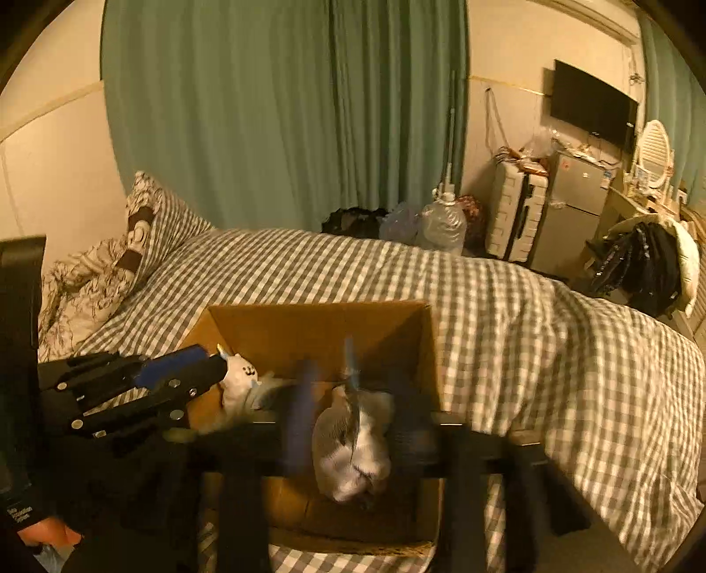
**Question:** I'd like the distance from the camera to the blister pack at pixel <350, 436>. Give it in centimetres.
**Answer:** 17.4 centimetres

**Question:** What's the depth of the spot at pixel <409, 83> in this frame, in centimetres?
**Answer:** 140.6 centimetres

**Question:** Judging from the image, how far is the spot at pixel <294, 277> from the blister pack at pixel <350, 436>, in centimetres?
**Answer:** 27.8 centimetres

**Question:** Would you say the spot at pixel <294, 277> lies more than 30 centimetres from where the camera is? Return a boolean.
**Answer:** true

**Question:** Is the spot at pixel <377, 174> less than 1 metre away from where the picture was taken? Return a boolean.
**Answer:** false

